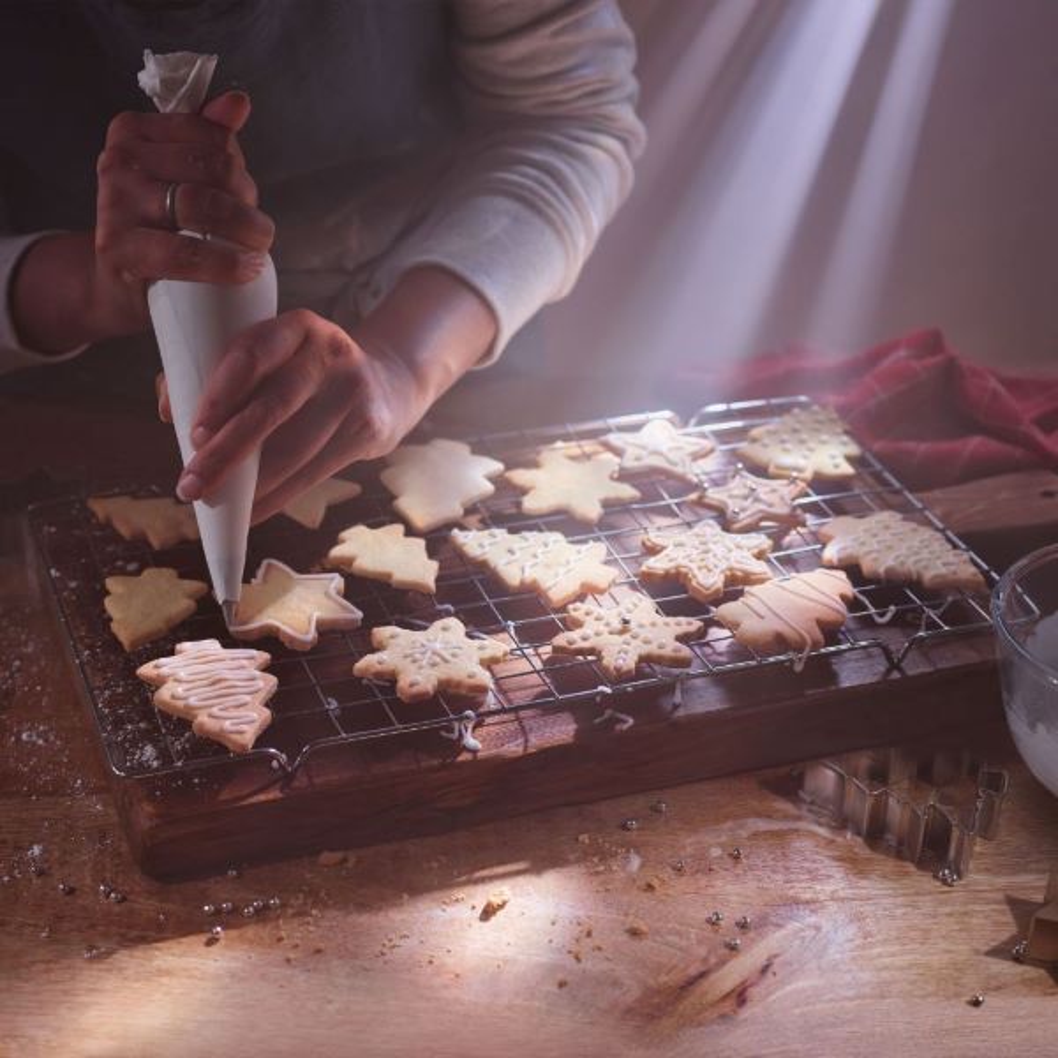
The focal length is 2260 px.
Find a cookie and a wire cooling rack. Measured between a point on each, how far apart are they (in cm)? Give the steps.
Cookie: at (900, 552), depth ≈ 112.6 cm
Wire cooling rack: at (475, 602), depth ≈ 111.8 cm
Gap across the image ≈ 21.3 cm
Depth gap = 112.6 − 111.8 = 0.8 cm
Total distance = √(gap across the image² + depth gap²) = √(21.3² + 0.8²) = 21.3 cm
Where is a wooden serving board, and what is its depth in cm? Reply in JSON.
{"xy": [535, 692], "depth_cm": 104.9}
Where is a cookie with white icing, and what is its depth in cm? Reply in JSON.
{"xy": [538, 561], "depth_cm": 112.5}
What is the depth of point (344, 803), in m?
0.996
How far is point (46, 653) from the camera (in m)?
1.110
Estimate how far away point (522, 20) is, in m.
1.225
